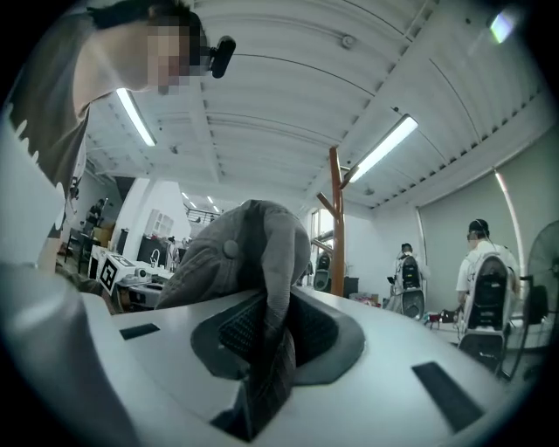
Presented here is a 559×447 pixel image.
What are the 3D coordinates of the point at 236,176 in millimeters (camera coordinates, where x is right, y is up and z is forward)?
(-933, 982, 2654)

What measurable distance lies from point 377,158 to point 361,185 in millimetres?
1165

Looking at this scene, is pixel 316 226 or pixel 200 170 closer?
pixel 200 170

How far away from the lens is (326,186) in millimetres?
2585

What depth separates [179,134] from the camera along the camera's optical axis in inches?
63.01

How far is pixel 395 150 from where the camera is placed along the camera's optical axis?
56.13 inches

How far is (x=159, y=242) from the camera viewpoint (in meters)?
2.227

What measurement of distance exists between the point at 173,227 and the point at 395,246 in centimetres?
695.1

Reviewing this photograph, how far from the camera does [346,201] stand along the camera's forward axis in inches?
118.67

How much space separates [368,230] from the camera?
3.250 m

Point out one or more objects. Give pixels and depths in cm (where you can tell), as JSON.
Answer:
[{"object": "fabric", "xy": [279, 253]}, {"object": "stand", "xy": [336, 227], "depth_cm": 37.6}]

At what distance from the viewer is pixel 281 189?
276.3 centimetres

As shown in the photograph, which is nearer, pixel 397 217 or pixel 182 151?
pixel 182 151

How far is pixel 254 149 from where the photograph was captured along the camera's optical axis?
1.912m

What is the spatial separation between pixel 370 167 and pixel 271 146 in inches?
56.41

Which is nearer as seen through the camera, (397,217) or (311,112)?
(311,112)

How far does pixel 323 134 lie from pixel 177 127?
2172 mm

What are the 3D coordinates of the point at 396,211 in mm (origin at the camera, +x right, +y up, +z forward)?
(2658, 253, 2448)
